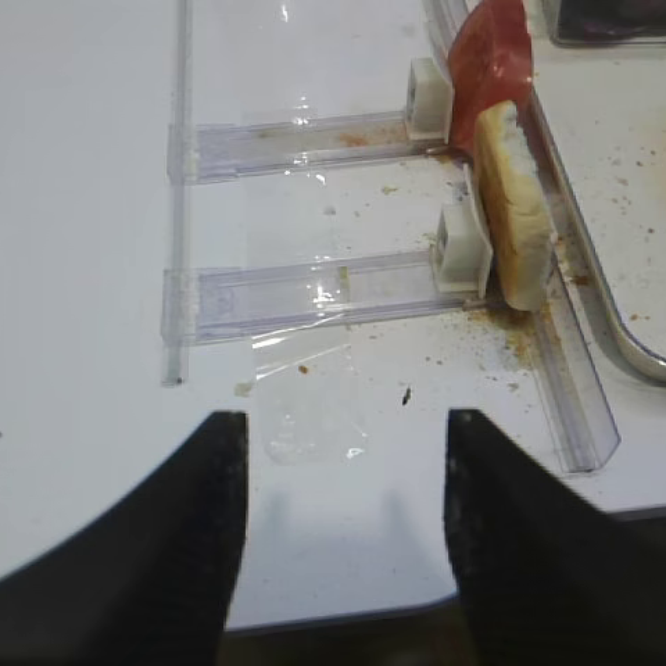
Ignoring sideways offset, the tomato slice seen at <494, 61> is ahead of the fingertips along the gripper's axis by 24.7 cm.
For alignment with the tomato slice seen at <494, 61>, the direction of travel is right.
